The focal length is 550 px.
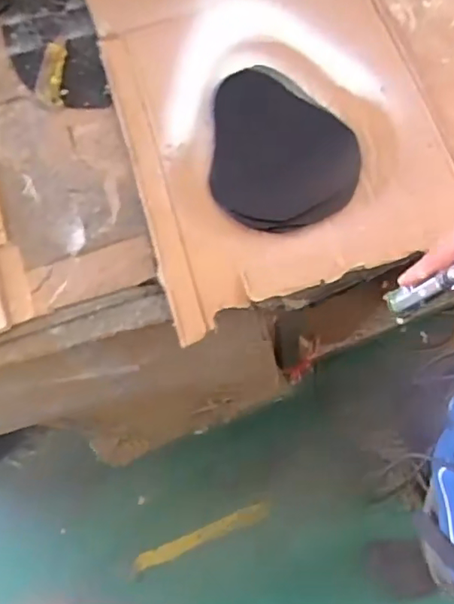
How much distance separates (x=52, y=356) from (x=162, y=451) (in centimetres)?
73.8

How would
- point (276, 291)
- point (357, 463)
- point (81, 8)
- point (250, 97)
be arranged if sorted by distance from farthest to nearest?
point (357, 463)
point (81, 8)
point (250, 97)
point (276, 291)

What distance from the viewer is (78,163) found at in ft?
2.947

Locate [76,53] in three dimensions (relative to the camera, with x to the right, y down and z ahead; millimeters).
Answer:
(-266, -441, 971)

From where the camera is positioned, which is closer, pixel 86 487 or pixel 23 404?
pixel 23 404

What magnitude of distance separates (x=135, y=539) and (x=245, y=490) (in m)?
0.314

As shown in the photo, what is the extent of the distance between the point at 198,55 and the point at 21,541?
1.326 metres

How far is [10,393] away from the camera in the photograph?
97.9 centimetres

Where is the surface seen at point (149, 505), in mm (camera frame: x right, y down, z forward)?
(-205, 537, 1488)

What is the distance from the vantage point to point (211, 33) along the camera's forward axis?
0.966 meters

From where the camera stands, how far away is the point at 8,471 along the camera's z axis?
5.100 ft

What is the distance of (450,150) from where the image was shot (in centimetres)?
84.5

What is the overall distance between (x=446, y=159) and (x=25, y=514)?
1392 mm

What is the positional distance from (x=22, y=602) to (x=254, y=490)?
67.4 cm

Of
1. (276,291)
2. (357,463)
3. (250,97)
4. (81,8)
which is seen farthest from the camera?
(357,463)

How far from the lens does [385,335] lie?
1.461 meters

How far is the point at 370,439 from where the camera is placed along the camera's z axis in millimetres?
1502

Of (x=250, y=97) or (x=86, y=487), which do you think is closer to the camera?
(x=250, y=97)

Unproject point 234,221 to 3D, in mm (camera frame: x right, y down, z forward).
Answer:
(12, -123, 834)

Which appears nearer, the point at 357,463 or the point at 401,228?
the point at 401,228

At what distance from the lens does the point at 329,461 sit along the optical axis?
4.976 feet

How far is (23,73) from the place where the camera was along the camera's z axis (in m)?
0.965

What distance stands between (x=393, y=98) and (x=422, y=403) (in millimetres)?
884
